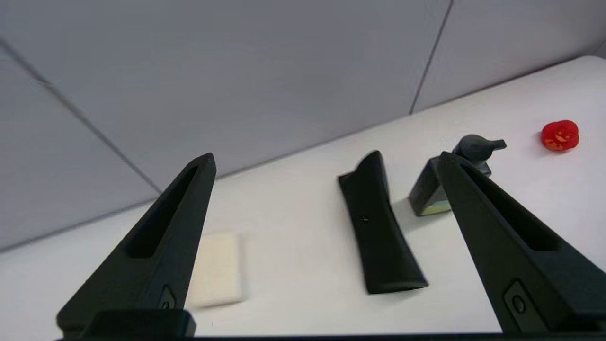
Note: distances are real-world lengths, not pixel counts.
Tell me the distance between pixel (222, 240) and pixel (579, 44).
65 centimetres
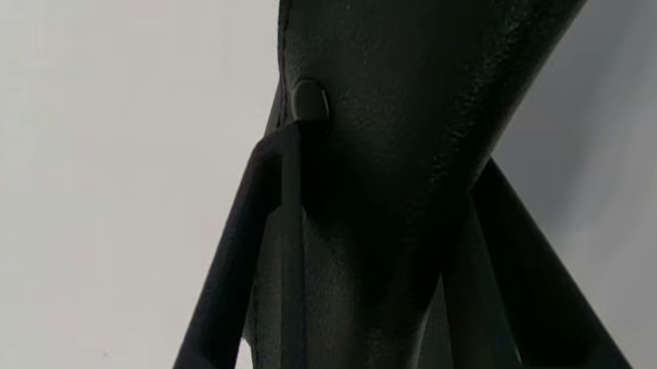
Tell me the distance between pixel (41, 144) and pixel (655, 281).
20 centimetres
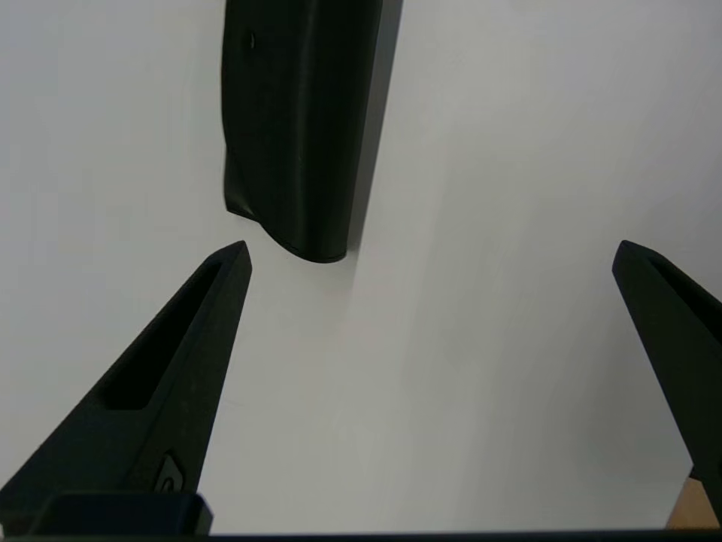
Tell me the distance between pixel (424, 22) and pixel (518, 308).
14 centimetres
